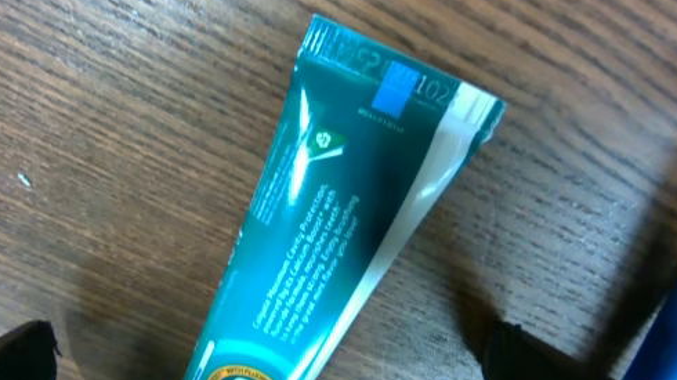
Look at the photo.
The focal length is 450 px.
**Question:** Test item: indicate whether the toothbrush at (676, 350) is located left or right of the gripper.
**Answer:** Right

